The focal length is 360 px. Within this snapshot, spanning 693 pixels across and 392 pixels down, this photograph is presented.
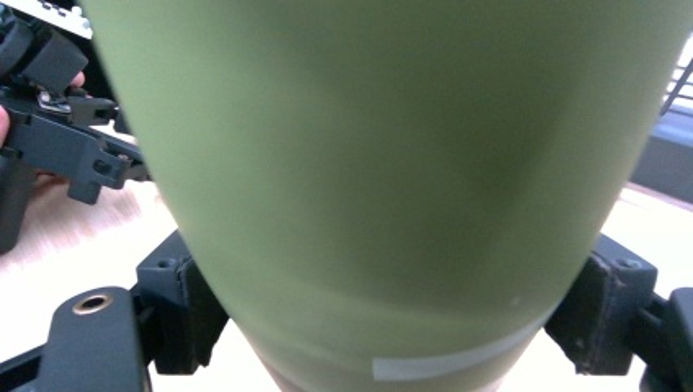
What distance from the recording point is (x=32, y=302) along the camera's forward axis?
0.692 feet

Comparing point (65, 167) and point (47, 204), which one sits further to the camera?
point (47, 204)

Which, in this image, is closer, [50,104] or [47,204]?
[50,104]

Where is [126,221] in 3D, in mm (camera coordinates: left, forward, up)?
(158, 254, -19)

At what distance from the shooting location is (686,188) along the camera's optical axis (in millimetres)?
218

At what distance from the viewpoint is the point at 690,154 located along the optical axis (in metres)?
0.206

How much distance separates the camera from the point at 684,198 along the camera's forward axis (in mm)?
222

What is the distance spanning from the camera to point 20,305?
210 millimetres

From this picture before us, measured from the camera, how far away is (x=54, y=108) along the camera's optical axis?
208mm

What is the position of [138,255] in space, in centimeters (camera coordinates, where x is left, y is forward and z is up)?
(13.5, 23.0, -3.9)

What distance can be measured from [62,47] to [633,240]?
1.159 ft

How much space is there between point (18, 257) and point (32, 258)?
0.011m

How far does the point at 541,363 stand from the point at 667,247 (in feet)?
0.366

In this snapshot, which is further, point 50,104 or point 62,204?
point 62,204

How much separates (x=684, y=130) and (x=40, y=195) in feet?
1.485

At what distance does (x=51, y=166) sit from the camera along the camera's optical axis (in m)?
0.203

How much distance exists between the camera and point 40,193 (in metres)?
0.284
